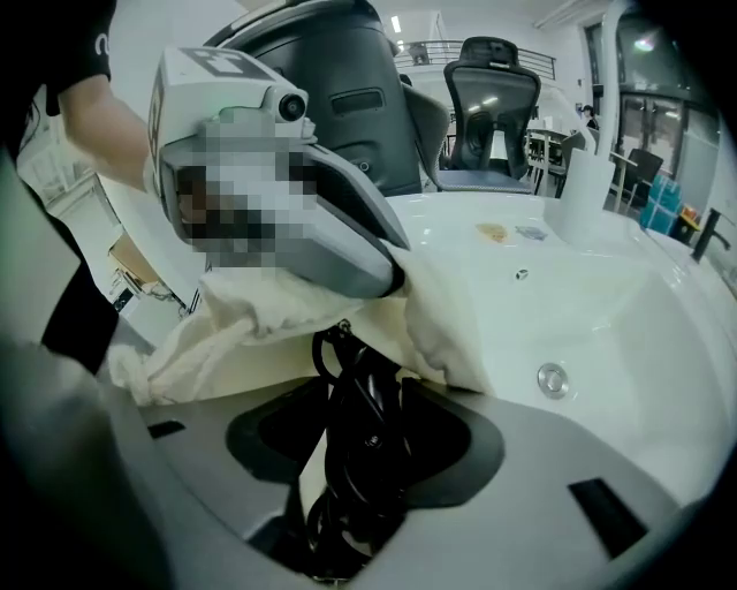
**I'd like the distance from the camera to the point at [423, 226].**
211 mm

**Please compute the straight-line distance between the point at [477, 210] and the point at [340, 136].**
357 mm

**Would the point at [340, 136] be farther from the viewpoint than the point at [394, 290]?**
Yes

**Between the point at [350, 288] and the point at [478, 154], what's the distance?**
1181 mm

**Estimate depth: the point at [408, 227].**
215 mm

